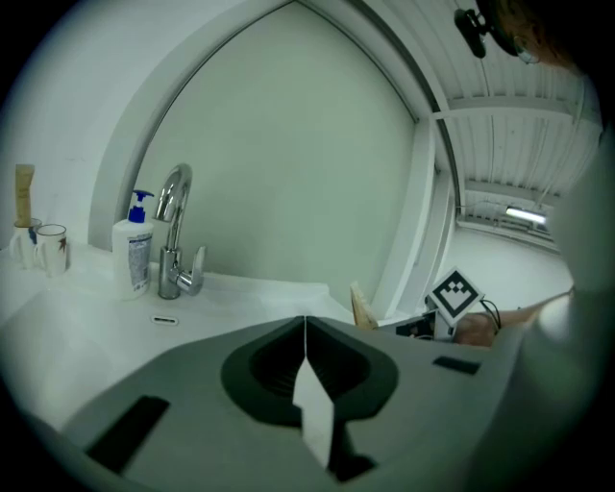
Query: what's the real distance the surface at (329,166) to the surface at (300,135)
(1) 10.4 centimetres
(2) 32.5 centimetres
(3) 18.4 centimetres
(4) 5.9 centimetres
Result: 3
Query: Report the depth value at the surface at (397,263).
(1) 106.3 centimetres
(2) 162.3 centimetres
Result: 1
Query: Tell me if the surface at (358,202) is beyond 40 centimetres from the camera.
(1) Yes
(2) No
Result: 1
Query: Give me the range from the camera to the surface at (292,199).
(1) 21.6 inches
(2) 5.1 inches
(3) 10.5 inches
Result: 1
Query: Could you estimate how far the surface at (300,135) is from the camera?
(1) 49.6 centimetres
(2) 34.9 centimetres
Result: 1
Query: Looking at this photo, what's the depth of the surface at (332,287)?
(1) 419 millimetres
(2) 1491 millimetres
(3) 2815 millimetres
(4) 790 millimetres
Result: 4
